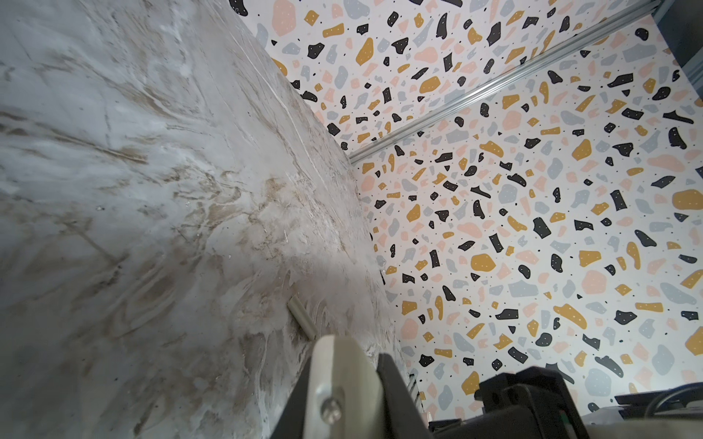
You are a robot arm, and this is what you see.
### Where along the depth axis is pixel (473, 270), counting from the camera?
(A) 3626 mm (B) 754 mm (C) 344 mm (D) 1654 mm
B

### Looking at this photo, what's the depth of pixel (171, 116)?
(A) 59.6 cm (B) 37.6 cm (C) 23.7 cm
C

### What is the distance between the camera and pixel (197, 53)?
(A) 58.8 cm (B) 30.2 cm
B

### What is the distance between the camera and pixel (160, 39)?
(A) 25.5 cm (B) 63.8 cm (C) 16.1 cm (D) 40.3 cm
A

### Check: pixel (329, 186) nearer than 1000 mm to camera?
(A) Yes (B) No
A

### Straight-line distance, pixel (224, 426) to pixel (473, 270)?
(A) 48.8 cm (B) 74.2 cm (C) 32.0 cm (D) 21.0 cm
B

